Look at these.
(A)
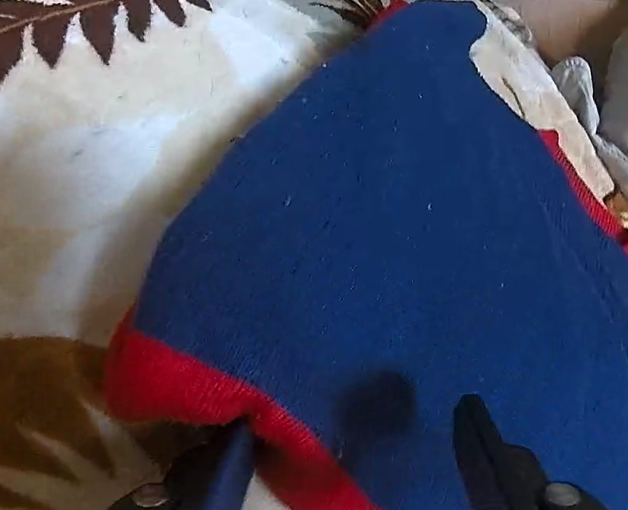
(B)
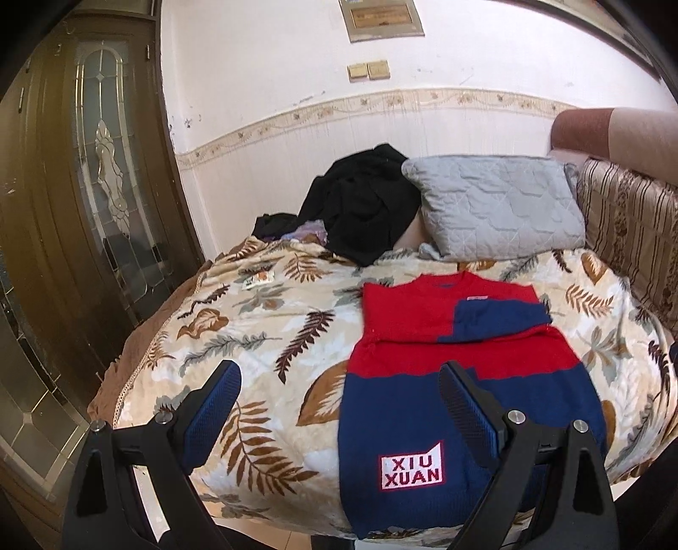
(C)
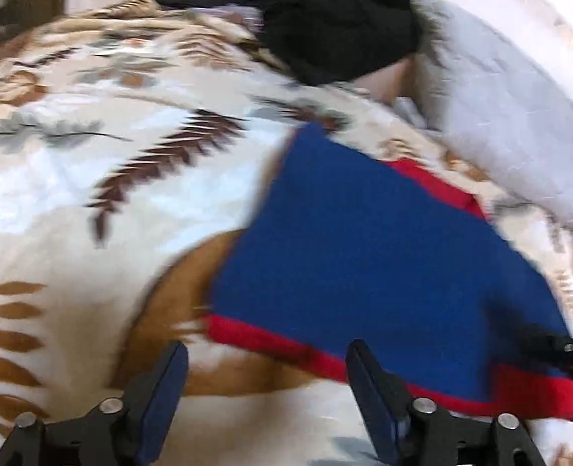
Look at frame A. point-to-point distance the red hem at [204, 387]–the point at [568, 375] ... 6.3in
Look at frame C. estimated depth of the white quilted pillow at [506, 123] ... 17.8in
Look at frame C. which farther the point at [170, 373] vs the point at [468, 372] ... The point at [468, 372]
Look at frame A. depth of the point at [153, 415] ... 3.7in
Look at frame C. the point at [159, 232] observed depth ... 7.5in
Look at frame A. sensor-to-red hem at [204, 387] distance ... 3.6in
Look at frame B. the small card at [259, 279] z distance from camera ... 29.3in
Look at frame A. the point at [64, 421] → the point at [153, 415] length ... 0.9in
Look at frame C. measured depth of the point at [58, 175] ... 7.5in
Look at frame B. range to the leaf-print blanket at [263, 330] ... 21.0in
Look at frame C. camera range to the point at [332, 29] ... 19.0in
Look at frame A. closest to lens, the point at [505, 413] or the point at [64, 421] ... The point at [64, 421]
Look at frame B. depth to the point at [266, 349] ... 18.7in
